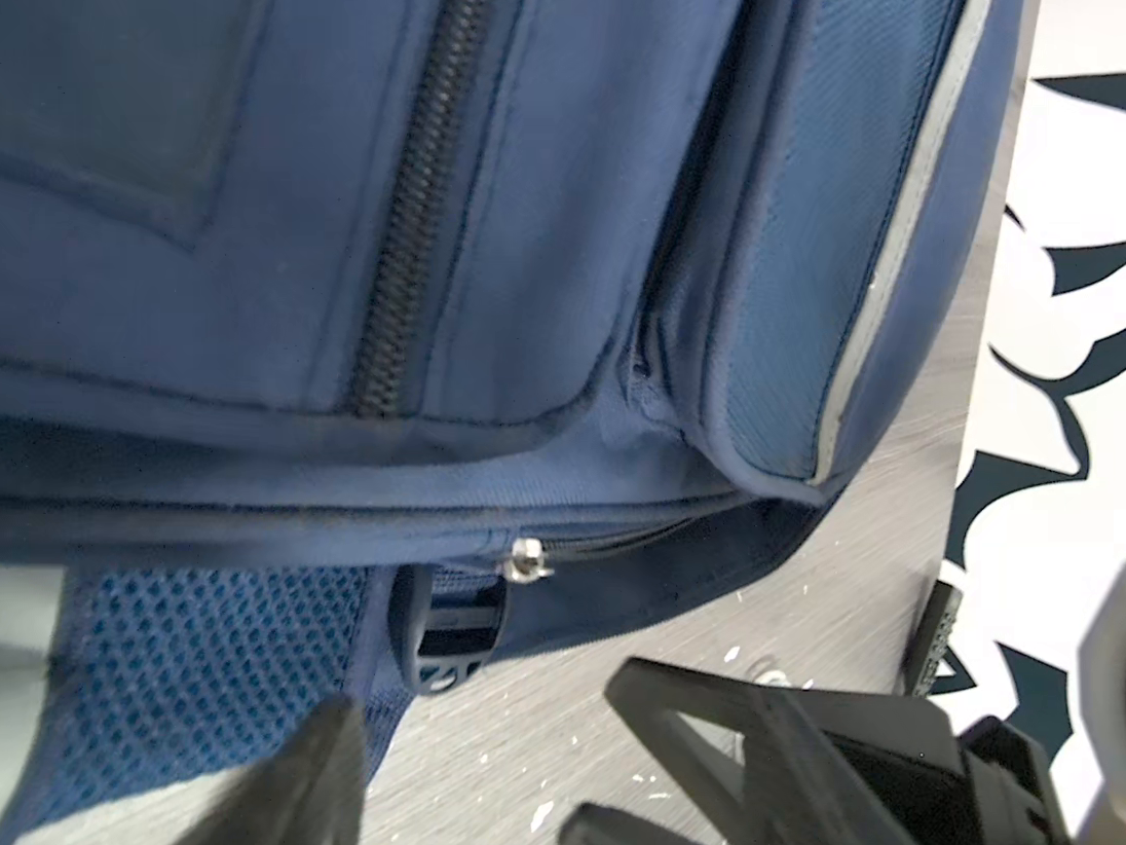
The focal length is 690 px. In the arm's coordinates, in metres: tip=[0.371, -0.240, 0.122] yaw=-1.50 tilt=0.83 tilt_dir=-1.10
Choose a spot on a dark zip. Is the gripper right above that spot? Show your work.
Dark zip: pixel (395, 307)
Where the gripper would land: (349, 603)
Offset right in the image ≈ -0.007 m (measured in the arm's xy plane; from this camera angle, the point appears right of the landing spot)
Offset up in the image ≈ 0.056 m
Image right, in the arm's axes = (cos(yaw), sin(yaw)) = (cos(-1.50), sin(-1.50)) = (0.071, -0.997)
Image up, in the arm's axes = (-sin(yaw), cos(yaw)) = (0.997, 0.071)
Move = offset right × image right + offset up × image up = -0.007 × (0.071, -0.997) + 0.056 × (0.997, 0.071) = (0.055, 0.011) m
New position = tip + move = (0.371, -0.240) + (0.055, 0.011) = (0.426, -0.229) m
Distance to move = √(0.055² + 0.011²) = 0.056 m
Lined up (within 0.02 m)? 0.056 ≥ 0.02, so no
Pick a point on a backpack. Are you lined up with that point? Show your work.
Backpack: pixel (258, 205)
Where the gripper would land: (349, 603)
Offset right in the image ≈ -0.024 m
Offset up in the image ≈ 0.068 m
Image right, in the arm's axes = (cos(yaw), sin(yaw)) = (cos(-1.50), sin(-1.50)) = (0.071, -0.997)
Image up, in the arm's axes = (-sin(yaw), cos(yaw)) = (0.997, 0.071)
Move = offset right × image right + offset up × image up = -0.024 × (0.071, -0.997) + 0.068 × (0.997, 0.071) = (0.066, 0.029) m
New position = tip + move = (0.371, -0.240) + (0.066, 0.029) = (0.437, -0.211) m
Distance to move = √(0.066² + 0.029²) = 0.072 m
Lined up (within 0.02 m)? 0.072 ≥ 0.02, so no
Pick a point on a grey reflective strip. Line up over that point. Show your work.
Grey reflective strip: pixel (970, 25)
Where the gripper would land: (349, 603)
Offset right in the image ≈ 0.175 m
Offset up in the image ≈ 0.116 m
Image right, in the arm's axes = (cos(yaw), sin(yaw)) = (cos(-1.50), sin(-1.50)) = (0.071, -0.997)
Image up, in the arm's axes = (-sin(yaw), cos(yaw)) = (0.997, 0.071)
Move = offset right × image right + offset up × image up = 0.175 × (0.071, -0.997) + 0.116 × (0.997, 0.071) = (0.128, -0.166) m
New position = tip + move = (0.371, -0.240) + (0.128, -0.166) = (0.499, -0.406) m
Distance to move = √(0.128² + (-0.166)²) = 0.210 m
Lined up before moving (within 0.02 m)? 0.210 ≥ 0.02, so no
